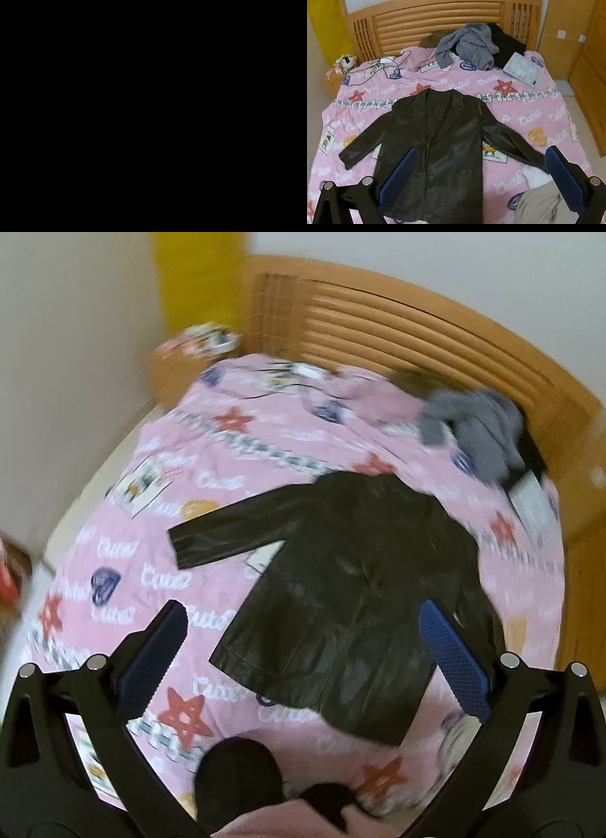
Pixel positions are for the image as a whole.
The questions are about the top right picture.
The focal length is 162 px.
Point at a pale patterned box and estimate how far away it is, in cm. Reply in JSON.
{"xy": [524, 70], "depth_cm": 117.0}
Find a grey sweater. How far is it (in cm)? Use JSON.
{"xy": [468, 48], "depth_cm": 107.9}
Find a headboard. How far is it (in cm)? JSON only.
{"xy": [437, 12], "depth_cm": 113.4}
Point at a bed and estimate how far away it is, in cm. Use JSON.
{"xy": [551, 112], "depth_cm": 94.5}
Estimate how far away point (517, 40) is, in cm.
137.2
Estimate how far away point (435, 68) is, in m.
1.136
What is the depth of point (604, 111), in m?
1.163
